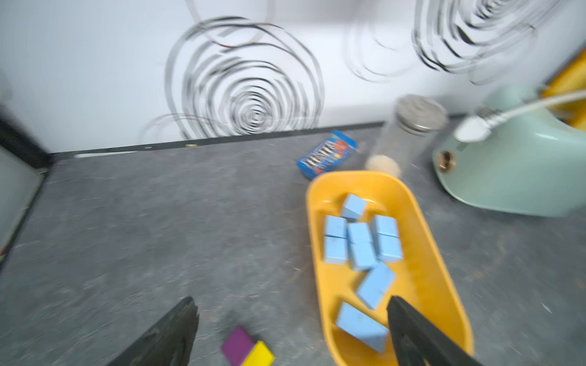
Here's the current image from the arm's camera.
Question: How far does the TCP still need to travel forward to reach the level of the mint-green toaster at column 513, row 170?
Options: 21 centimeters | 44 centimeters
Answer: 21 centimeters

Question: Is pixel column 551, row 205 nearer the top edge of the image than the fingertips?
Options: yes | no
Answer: yes

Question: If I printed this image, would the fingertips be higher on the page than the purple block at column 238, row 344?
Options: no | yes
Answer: yes

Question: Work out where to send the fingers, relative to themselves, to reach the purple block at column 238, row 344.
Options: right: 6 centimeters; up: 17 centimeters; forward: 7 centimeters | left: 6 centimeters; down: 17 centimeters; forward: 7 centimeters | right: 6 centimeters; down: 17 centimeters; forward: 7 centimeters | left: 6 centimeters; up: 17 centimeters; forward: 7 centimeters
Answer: left: 6 centimeters; down: 17 centimeters; forward: 7 centimeters

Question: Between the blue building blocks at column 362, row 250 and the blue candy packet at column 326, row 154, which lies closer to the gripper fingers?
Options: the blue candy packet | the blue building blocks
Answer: the blue building blocks

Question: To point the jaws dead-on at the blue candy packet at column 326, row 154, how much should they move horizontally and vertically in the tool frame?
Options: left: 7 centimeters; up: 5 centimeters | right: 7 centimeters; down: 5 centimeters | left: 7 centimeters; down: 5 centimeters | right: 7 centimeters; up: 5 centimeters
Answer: right: 7 centimeters; down: 5 centimeters

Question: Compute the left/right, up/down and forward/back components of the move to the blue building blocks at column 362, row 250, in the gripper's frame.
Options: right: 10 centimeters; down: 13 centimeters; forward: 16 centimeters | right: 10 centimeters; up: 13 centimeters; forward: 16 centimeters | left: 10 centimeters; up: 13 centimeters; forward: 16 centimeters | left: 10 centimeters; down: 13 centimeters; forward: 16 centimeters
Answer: right: 10 centimeters; down: 13 centimeters; forward: 16 centimeters

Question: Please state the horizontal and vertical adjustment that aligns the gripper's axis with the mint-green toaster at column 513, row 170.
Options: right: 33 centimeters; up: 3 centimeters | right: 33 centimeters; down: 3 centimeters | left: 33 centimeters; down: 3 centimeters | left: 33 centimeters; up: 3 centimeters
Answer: right: 33 centimeters; down: 3 centimeters

